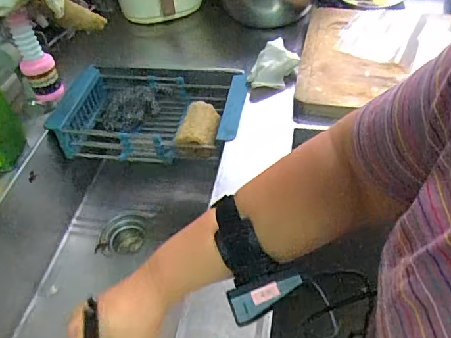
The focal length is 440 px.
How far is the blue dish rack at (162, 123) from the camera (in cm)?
92.1
